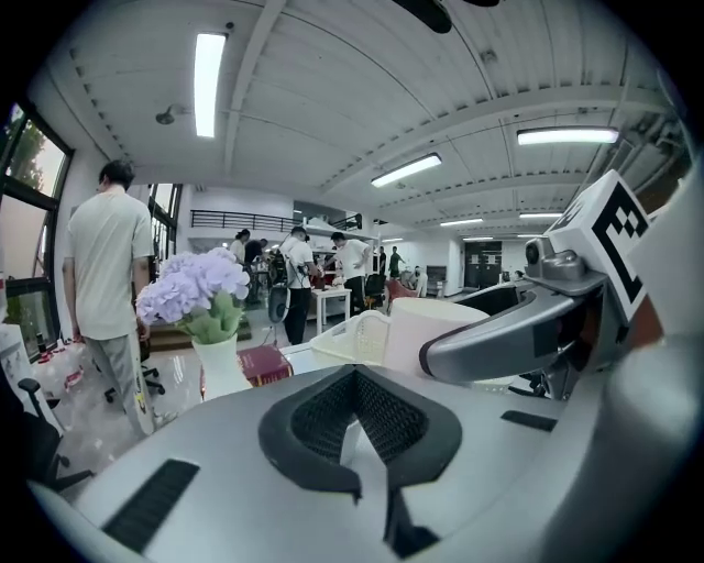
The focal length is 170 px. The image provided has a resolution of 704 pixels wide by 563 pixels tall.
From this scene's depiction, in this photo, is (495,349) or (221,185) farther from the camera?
(221,185)

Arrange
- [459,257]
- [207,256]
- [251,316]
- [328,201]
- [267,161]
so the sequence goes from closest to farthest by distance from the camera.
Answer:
[207,256], [267,161], [251,316], [328,201], [459,257]

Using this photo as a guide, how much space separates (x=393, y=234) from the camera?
189.84 inches

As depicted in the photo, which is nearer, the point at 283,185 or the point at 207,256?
the point at 207,256

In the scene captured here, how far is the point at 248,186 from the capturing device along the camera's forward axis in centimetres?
251.3

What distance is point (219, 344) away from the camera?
0.160m

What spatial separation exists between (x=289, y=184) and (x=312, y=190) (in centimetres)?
51.8

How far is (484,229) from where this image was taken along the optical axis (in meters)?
4.271

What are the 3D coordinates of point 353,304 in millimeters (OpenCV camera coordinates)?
(34, 307, 2695)

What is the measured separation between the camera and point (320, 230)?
9.808ft

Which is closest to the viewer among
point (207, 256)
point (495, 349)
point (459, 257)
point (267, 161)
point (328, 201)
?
point (495, 349)

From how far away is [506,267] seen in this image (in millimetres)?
3967

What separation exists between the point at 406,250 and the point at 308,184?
3462 mm

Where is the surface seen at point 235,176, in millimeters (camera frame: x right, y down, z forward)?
(-2079, -1965, 2318)

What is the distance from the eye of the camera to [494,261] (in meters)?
4.196

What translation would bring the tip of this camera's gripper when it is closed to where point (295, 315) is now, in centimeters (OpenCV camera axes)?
(-69.2, 31.0, 184.1)

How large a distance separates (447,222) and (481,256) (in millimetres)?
1699

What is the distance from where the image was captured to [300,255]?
1816 millimetres

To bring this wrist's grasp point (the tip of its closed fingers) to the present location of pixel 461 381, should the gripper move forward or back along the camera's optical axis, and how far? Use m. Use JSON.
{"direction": "back", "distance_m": 0.031}

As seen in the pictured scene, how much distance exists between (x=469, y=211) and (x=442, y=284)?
223.2cm

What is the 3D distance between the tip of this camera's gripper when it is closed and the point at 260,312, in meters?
3.594

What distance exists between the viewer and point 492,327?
7.0 cm

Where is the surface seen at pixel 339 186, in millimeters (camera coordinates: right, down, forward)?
(-237, -1928, 2946)

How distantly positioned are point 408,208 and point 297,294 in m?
3.661

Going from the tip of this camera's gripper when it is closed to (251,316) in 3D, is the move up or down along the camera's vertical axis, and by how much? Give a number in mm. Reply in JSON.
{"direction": "down", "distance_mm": 541}

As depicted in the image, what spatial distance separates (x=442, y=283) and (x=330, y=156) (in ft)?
14.471

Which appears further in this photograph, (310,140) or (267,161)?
(267,161)
